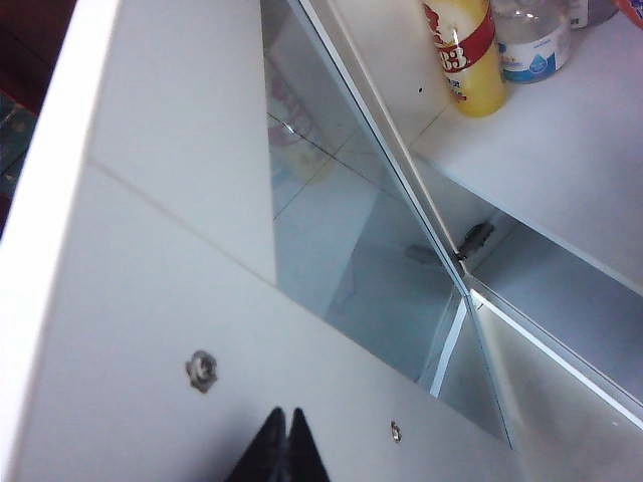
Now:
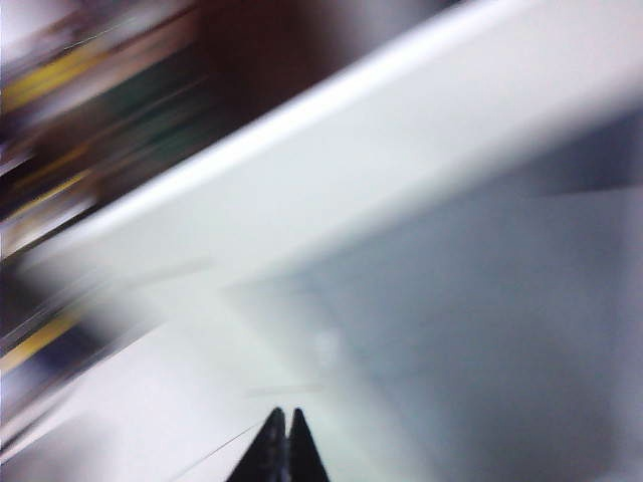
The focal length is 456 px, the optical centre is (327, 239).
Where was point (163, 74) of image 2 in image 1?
out of view
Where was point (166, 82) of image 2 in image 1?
out of view
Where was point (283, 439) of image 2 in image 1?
on the gripper
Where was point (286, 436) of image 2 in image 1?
on the gripper
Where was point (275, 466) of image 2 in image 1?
on the gripper
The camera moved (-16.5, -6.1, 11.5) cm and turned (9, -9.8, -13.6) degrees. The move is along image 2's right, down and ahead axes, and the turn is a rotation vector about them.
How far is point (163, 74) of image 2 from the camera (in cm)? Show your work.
Same point in image 1: out of view, so can't triangulate
Estimated depth ≈ 86.3 cm
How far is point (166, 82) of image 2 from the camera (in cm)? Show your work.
Same point in image 1: out of view, so can't triangulate
Estimated depth ≈ 87.2 cm
